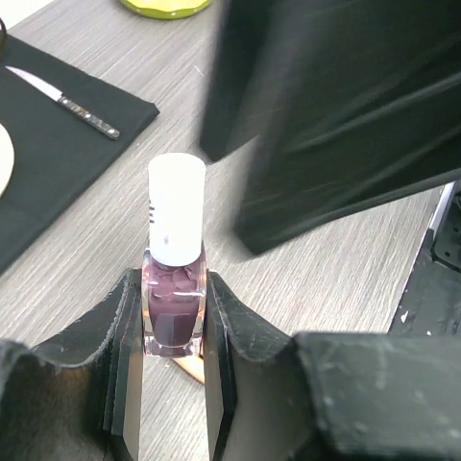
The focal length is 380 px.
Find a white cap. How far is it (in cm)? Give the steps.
Position in the image: (176, 219)
Edges: (177, 153), (177, 266)
Size in pixels = 266 − 153 = 113 px
Actual size ≈ 3.3 cm
Depth = focal length × actual size ÷ size in pixels = 380 × 3.3 ÷ 113 = 11.1 cm
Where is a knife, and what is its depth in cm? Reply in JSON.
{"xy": [62, 101], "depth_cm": 52.3}
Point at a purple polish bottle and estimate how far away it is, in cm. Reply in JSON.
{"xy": [175, 309], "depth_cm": 11.4}
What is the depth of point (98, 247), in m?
0.429
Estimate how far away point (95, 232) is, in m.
0.437
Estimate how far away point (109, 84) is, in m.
0.545
